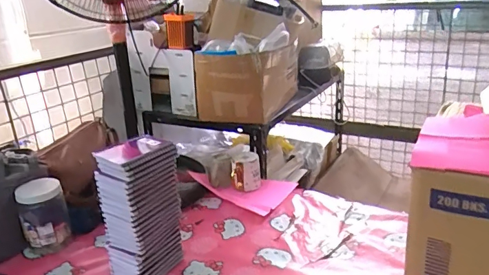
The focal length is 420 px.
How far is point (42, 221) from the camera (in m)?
0.97
